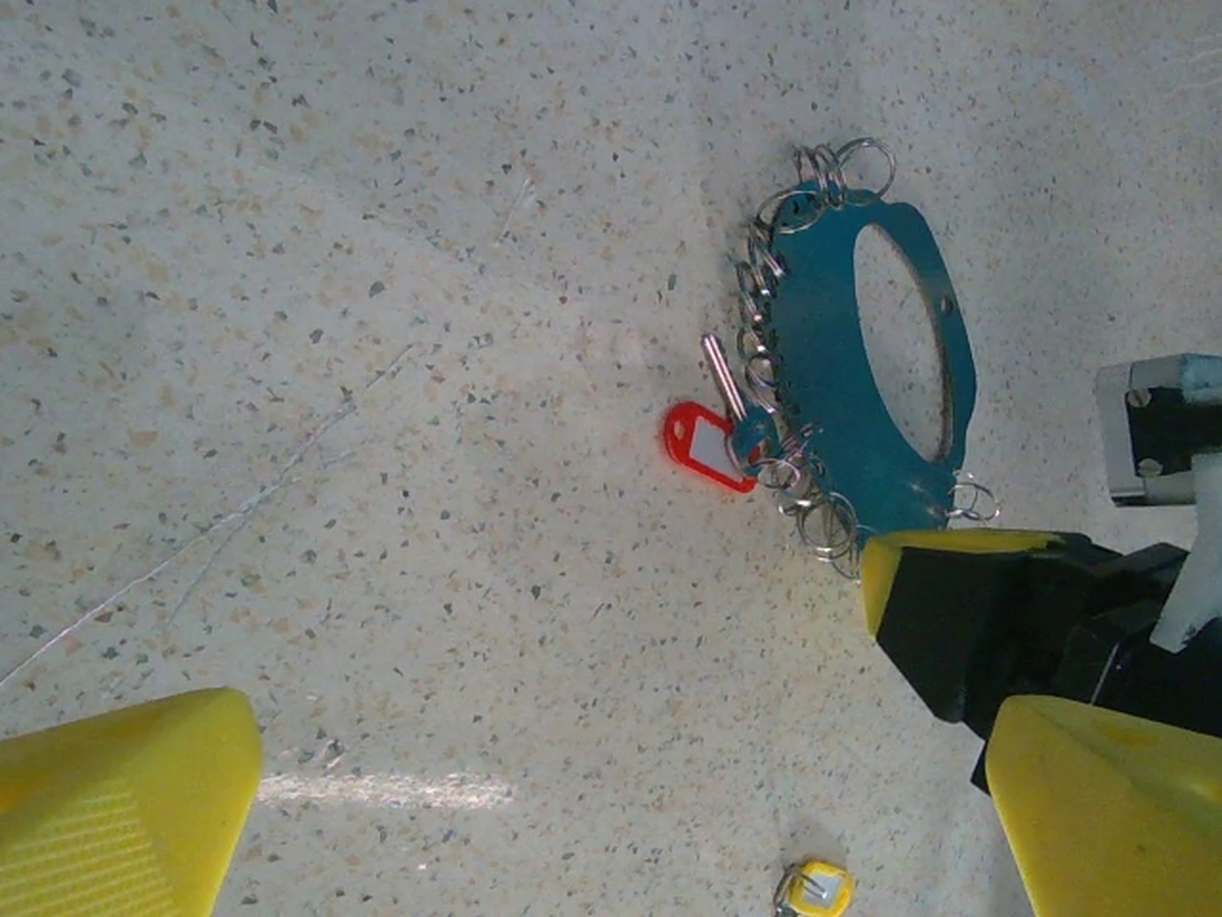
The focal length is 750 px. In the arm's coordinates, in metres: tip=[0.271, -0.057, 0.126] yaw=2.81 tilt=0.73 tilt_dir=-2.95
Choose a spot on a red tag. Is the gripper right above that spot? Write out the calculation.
Red tag: pixel (694, 430)
Spot straight below the gripper: (338, 546)
Offset right in the image ≈ 0.115 m
Offset up in the image ≈ 0.023 m
Image right, in the arm's axes = (cos(yaw), sin(yaw)) = (cos(2.81), sin(2.81)) = (-0.946, 0.326)
Image up, in the arm's axes = (-sin(yaw), cos(yaw)) = (-0.326, -0.946)
Move = offset right × image right + offset up × image up = 0.115 × (-0.946, 0.326) + 0.023 × (-0.326, -0.946) = (-0.116, 0.016) m
New position = tip + move = (0.271, -0.057) + (-0.116, 0.016) = (0.155, -0.041) m
Length of the move = √((-0.116)² + 0.016²) = 0.117 m
Lined up (within 0.02 m)? 0.117 ≥ 0.02, so no
